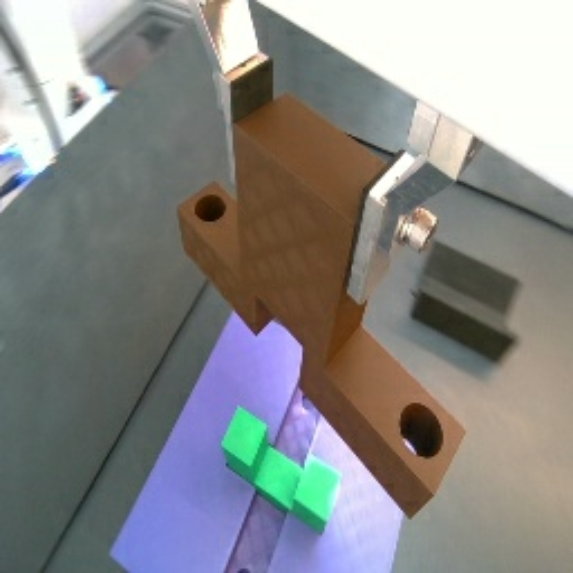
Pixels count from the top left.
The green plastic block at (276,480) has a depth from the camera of 13.0 in.
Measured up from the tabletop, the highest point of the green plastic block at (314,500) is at 4.2 in.
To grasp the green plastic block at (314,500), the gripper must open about 1.2 in.
